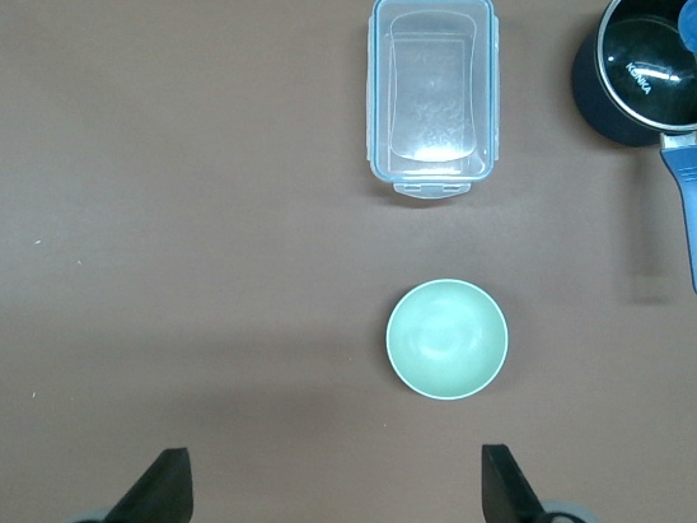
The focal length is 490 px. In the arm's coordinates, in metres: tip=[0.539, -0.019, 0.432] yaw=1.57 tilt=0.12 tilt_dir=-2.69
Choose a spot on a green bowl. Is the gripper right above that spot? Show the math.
Green bowl: pixel (447, 331)
Going straight down, the gripper lands at: (377, 323)
Offset right in the image ≈ 0.082 m
Offset up in the image ≈ -0.010 m
Image right, in the arm's axes = (cos(yaw), sin(yaw)) = (cos(1.57), sin(1.57)) = (0.001, 1.000)
Image up, in the arm's axes = (-sin(yaw), cos(yaw)) = (-1.000, 0.001)
Move = offset right × image right + offset up × image up = 0.082 × (0.001, 1.000) + (-0.010) × (-1.000, 0.001) = (0.010, 0.082) m
New position = tip + move = (0.539, -0.019) + (0.010, 0.082) = (0.549, 0.063) m
Length of the move = √(0.010² + 0.082²) = 0.083 m
Lined up (within 0.02 m)? 0.083 ≥ 0.02, so no
